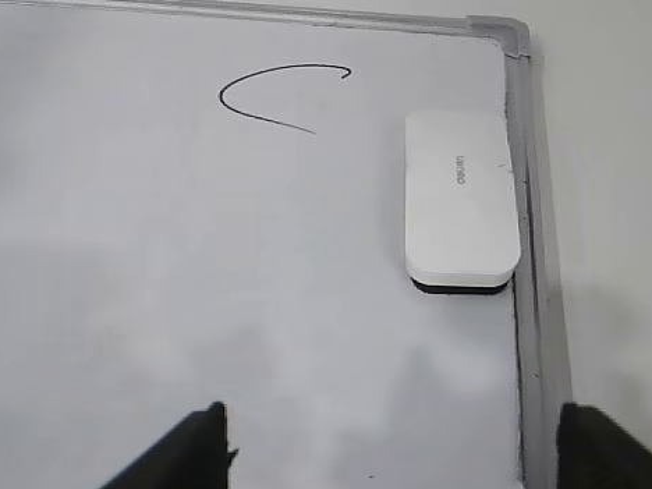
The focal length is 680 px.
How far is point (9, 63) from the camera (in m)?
0.476
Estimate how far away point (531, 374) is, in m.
0.355
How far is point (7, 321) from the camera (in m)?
0.356
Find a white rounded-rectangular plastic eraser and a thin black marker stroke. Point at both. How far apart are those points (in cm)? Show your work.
White rounded-rectangular plastic eraser: at (464, 243), depth ≈ 36.0 cm
Thin black marker stroke: at (315, 66), depth ≈ 48.9 cm
Offset across the image ≈ 16.7 cm
Depth offset = 48.9 - 36.0 = 12.9 cm
Total distance = √(offset across the image² + depth offset²) = √(16.7² + 12.9²) = 21.1 cm
